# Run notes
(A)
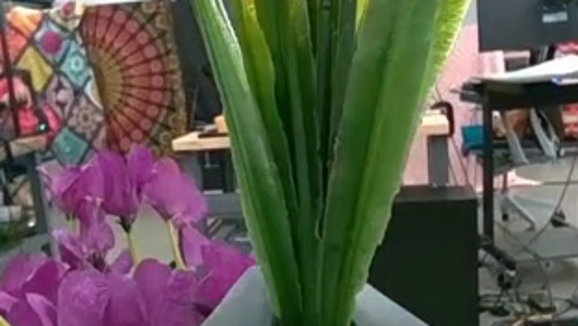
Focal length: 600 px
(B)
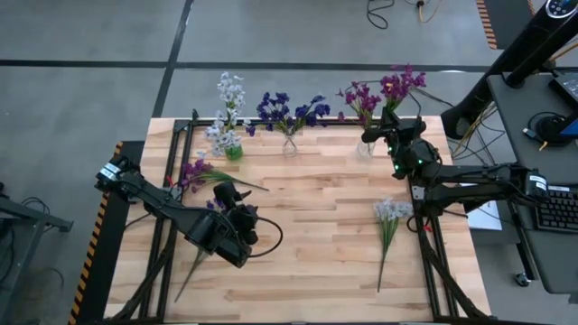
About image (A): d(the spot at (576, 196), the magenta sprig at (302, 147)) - 3.92 metres
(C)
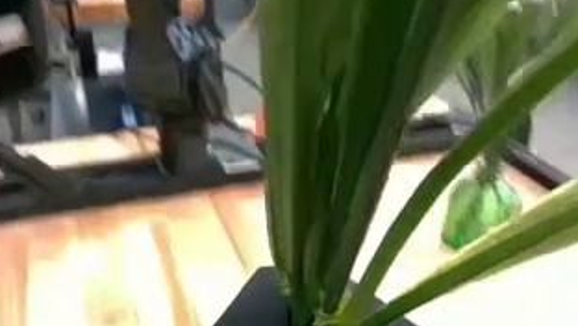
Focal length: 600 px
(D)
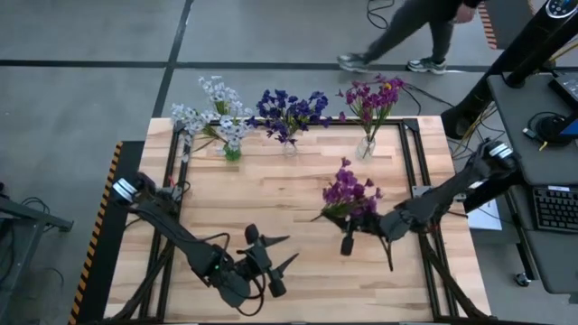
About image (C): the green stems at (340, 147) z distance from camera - 0.08 metres
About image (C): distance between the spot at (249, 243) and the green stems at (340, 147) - 0.50 metres
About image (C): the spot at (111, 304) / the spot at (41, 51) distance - 0.29 metres
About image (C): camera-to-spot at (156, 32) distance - 0.56 metres
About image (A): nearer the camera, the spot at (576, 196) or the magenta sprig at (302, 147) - the magenta sprig at (302, 147)
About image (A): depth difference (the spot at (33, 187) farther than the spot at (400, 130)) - 3.53 metres
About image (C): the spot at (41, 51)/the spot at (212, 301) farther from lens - the spot at (212, 301)
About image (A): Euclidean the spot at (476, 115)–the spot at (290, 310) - 3.30 metres
